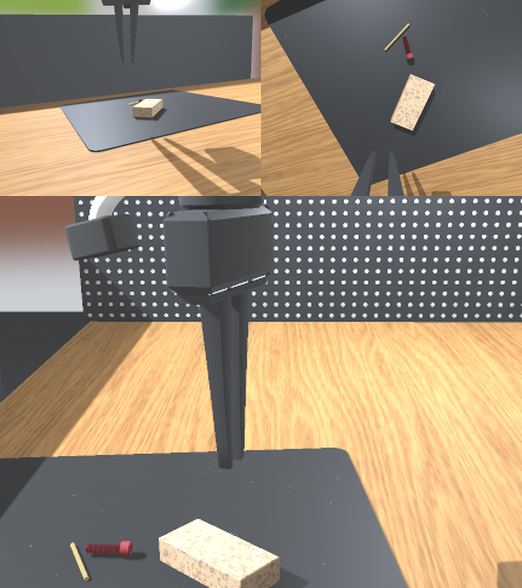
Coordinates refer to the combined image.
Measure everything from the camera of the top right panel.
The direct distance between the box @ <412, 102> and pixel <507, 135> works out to 19.7 centimetres.
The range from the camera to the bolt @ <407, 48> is 22.0 centimetres.
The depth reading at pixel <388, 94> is 24.9 centimetres.
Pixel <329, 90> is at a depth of 25.2 centimetres.
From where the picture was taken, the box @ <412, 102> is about 22.8 centimetres away.
